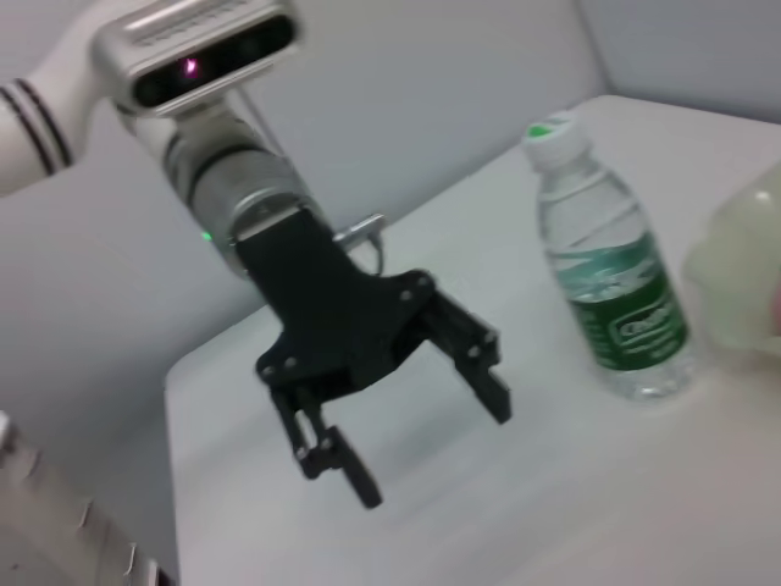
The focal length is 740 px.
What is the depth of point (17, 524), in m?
1.411
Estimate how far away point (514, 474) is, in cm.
44.6
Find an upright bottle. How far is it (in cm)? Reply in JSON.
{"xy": [608, 276], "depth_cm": 39.9}
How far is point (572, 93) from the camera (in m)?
0.860
